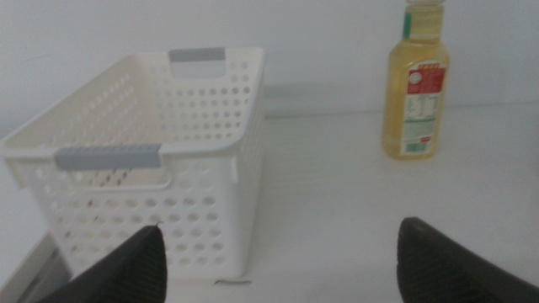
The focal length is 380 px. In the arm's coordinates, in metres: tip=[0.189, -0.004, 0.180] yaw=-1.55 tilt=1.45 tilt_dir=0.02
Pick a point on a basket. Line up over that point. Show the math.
Basket: at (152, 160)
Spot straight below the gripper: below the picture
Gap right in the picture ≈ -0.082 m
Gap up in the picture ≈ 0.128 m
Picture right, in the arm's axes = (cos(yaw), sin(yaw)) = (cos(-1.55), sin(-1.55)) = (0.021, -1.000)
Picture up, in the arm's axes = (-sin(yaw), cos(yaw)) = (1.000, 0.021)
Move = gap right * picture right + gap up * picture up = -0.082 * (0.021, -1.000) + 0.128 * (1.000, 0.021) = (0.126, 0.085) m
Goal = tip + move = (0.189, -0.004) + (0.126, 0.085) = (0.315, 0.081) m
Length of the move = sqrt(0.126^2 + 0.085^2) = 0.152 m
Already lined up (within 0.02 m)? 0.152 >= 0.02, so no
